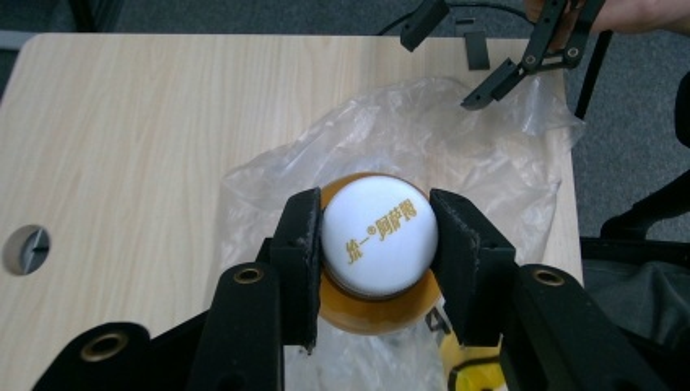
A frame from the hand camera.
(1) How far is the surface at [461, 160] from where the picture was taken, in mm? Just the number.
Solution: 330
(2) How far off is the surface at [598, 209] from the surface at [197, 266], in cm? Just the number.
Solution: 103.3
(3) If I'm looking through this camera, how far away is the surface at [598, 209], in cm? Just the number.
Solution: 95.1
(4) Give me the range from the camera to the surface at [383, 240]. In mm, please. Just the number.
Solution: 86
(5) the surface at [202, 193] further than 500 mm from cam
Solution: Nope.
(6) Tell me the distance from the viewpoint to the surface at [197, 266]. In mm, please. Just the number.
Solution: 326
